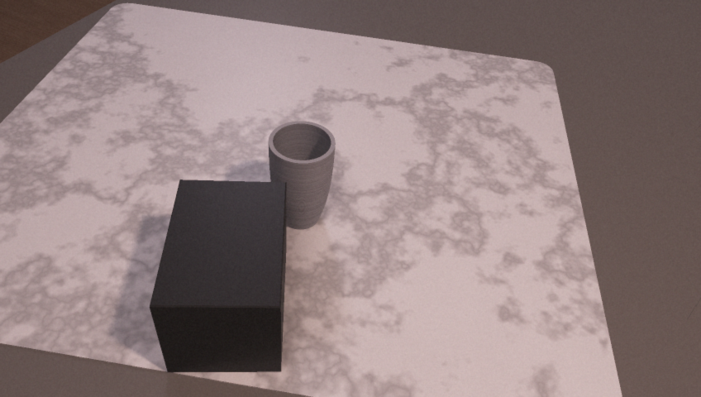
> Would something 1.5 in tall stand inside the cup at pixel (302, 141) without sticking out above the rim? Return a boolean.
true
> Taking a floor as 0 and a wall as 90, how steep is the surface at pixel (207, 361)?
about 90°
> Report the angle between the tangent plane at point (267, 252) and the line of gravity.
about 90°
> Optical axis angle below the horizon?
about 44°
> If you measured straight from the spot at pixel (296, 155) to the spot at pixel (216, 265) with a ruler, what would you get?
about 5.4 in
